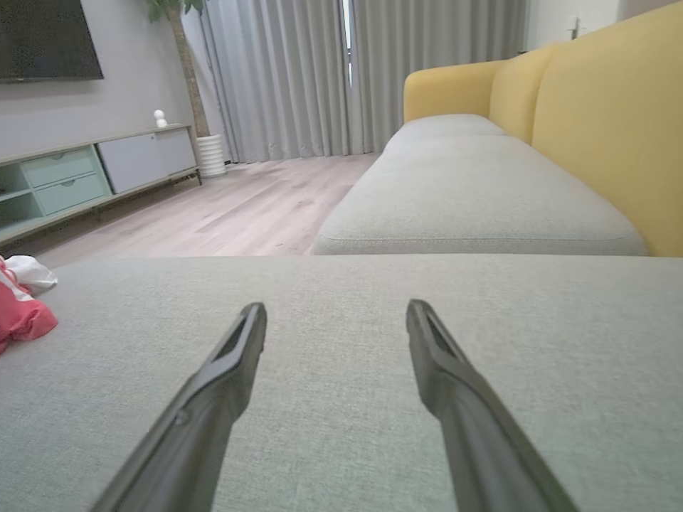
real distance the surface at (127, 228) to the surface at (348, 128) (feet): 7.8
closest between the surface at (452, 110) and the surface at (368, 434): surface at (368, 434)
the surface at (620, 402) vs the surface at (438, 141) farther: surface at (438, 141)
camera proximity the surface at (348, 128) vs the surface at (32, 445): surface at (32, 445)
